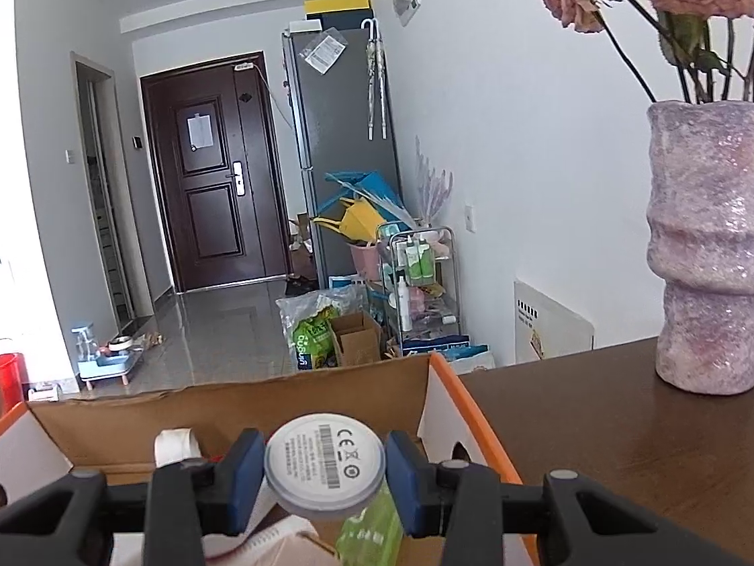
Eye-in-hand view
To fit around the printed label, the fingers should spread 2.0 cm.
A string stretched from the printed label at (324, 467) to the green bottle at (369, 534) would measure 12.6 cm.
